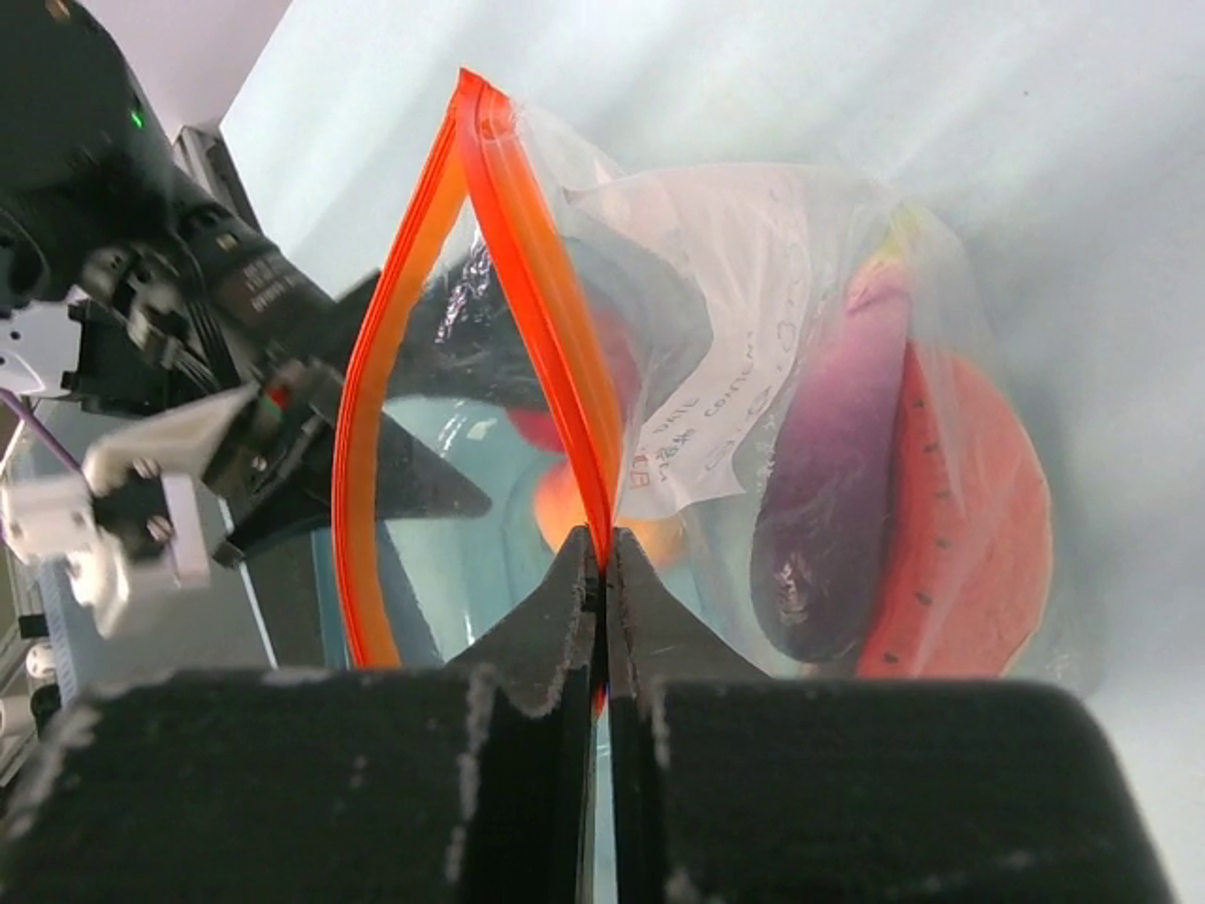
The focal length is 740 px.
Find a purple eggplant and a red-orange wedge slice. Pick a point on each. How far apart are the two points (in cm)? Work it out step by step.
Purple eggplant: at (838, 490), depth ~ 30.8 cm
Red-orange wedge slice: at (970, 528), depth ~ 29.0 cm
Gap across the image ~ 4.9 cm
Depth gap = 30.8 - 29.0 = 1.8 cm
Total distance = sqrt(gap across the image**2 + depth gap**2) = sqrt(4.9**2 + 1.8**2) = 5.2 cm
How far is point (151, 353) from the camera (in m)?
0.256
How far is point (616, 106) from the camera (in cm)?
43.2
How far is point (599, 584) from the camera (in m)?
0.111
